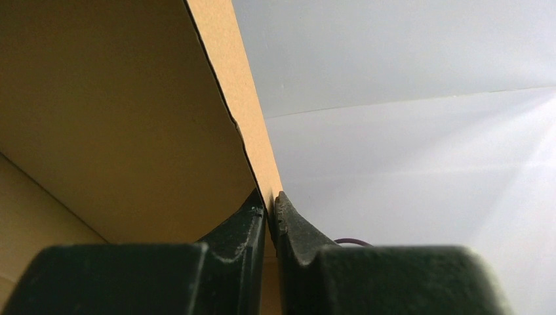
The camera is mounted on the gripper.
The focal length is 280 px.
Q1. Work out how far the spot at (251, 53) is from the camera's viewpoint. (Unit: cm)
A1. 68.1 centimeters

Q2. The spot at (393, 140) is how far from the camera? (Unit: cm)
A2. 88.3 centimeters

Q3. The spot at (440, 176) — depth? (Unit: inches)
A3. 32.3 inches

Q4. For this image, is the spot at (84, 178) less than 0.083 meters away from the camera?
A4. no

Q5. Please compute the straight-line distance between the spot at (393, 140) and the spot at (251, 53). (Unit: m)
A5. 0.511 meters

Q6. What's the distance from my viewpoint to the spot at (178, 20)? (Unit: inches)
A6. 4.4 inches

